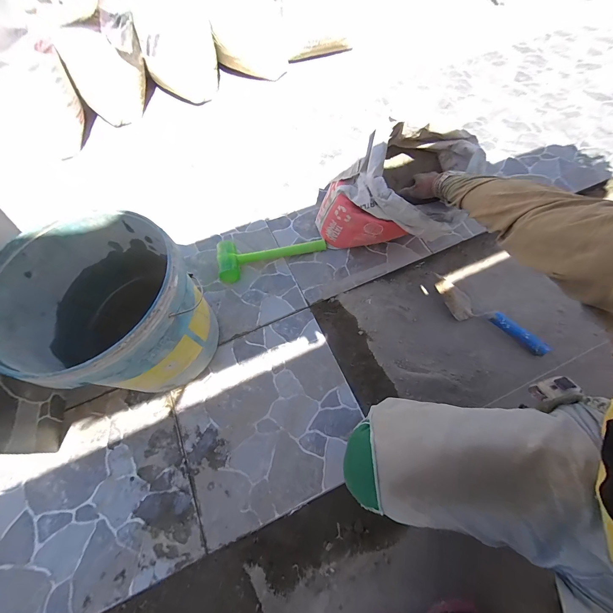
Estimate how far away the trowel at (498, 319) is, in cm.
73.3
